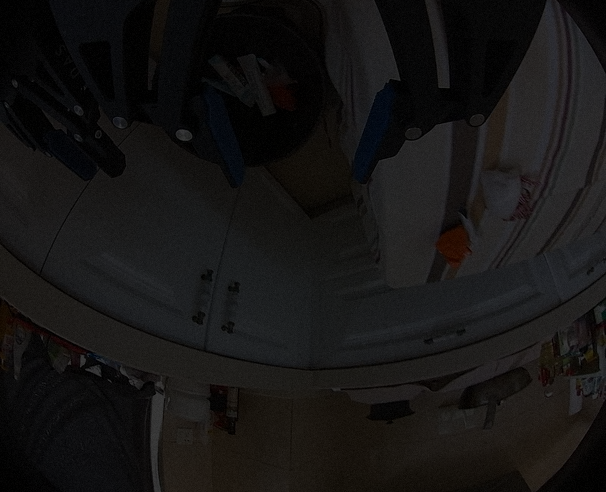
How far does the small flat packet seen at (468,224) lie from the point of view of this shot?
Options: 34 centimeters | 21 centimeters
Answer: 21 centimeters
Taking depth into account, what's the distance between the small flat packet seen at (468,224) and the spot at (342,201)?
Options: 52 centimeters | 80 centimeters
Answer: 80 centimeters
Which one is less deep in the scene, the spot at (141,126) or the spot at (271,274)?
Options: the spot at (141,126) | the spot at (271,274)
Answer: the spot at (141,126)
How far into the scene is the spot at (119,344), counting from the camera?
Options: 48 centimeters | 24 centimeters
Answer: 24 centimeters
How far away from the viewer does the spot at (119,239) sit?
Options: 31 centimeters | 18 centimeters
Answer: 31 centimeters
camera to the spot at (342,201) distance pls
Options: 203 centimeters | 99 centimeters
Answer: 99 centimeters
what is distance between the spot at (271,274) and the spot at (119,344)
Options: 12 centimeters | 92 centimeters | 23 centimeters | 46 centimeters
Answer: 46 centimeters
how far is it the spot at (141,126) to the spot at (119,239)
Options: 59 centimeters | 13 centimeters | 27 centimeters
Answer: 27 centimeters
